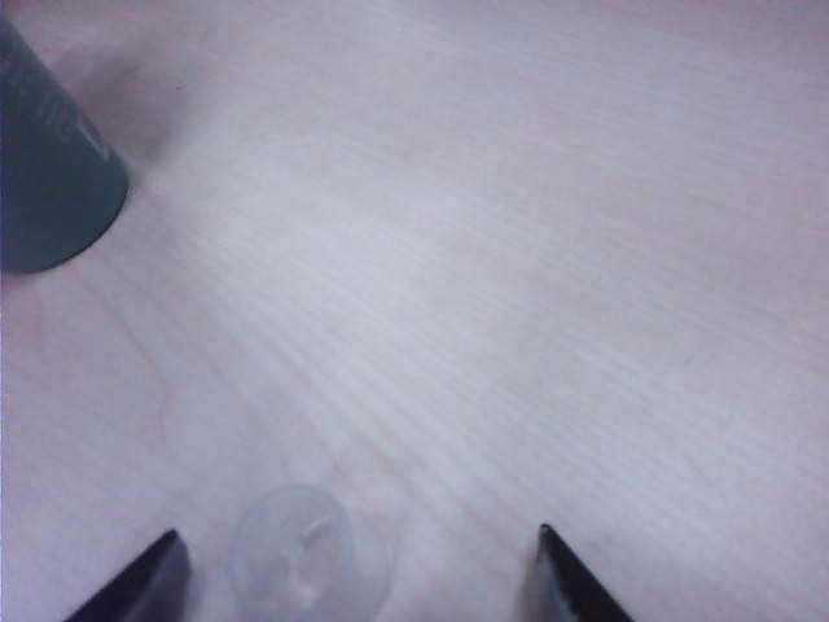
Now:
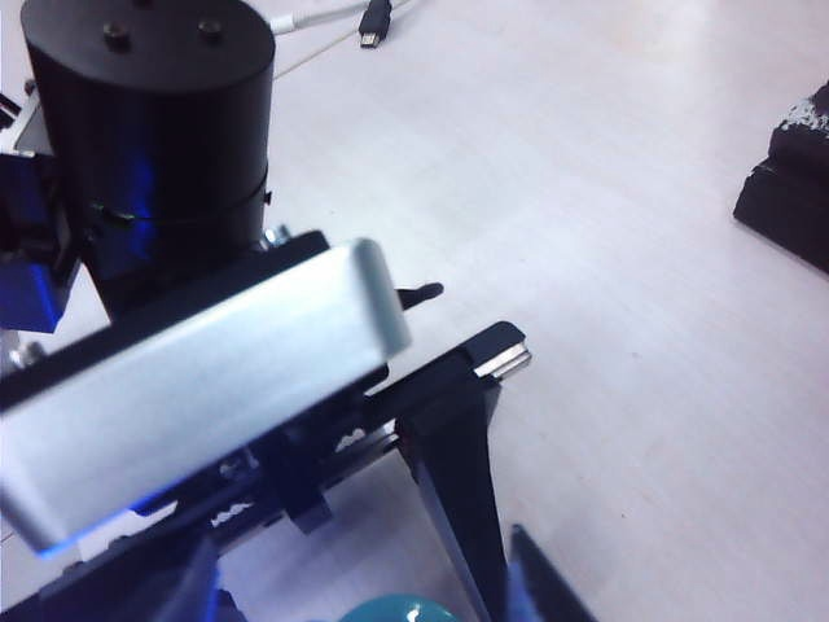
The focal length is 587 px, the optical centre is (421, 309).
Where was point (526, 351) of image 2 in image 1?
moved
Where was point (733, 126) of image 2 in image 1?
out of view
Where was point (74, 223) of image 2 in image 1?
moved
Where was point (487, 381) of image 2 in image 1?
moved
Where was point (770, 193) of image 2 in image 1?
out of view
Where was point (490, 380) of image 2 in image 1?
moved
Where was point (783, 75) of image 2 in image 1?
out of view
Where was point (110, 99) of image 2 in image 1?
moved
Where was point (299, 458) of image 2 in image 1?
moved
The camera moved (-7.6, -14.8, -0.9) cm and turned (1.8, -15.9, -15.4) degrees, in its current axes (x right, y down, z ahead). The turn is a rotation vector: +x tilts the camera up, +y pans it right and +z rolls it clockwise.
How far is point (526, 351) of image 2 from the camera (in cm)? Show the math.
In image 1: it moved, so can't triangulate
Estimated depth ≈ 19.3 cm
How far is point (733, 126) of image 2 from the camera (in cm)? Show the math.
In image 1: out of view, so can't triangulate
Estimated depth ≈ 31.0 cm
